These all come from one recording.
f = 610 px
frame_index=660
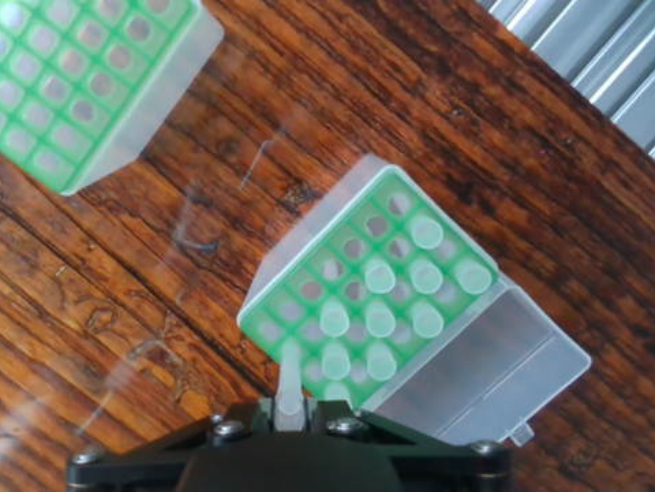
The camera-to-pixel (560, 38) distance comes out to 439mm.
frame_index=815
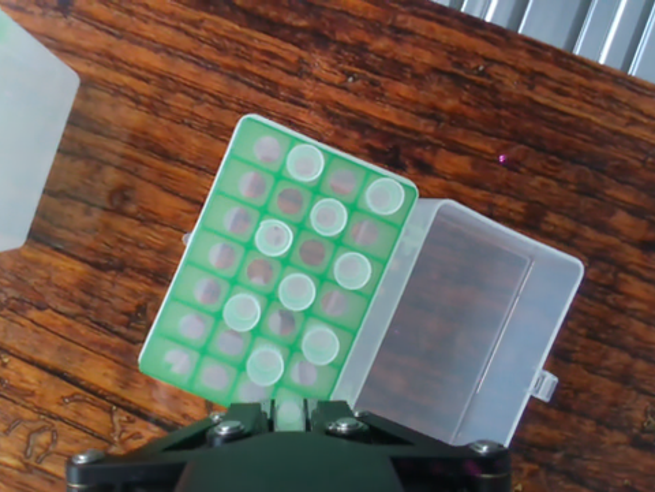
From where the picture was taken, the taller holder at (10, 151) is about 322mm away.
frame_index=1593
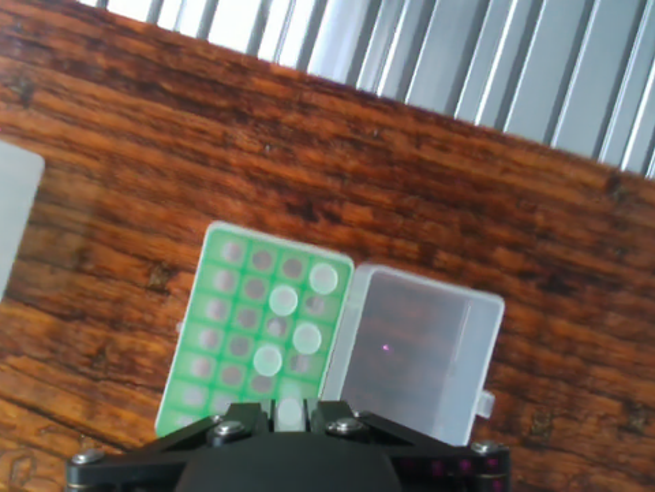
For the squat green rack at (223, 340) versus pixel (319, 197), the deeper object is pixel (319, 197).
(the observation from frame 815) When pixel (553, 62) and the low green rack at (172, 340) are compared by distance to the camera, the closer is the low green rack at (172, 340).
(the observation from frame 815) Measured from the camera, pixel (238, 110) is 396mm away.
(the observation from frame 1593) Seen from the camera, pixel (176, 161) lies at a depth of 472mm.
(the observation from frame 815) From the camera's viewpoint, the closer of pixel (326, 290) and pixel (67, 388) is pixel (326, 290).
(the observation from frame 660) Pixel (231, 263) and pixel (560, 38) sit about 286mm from each other.
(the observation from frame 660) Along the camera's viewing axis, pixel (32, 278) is 470mm out.
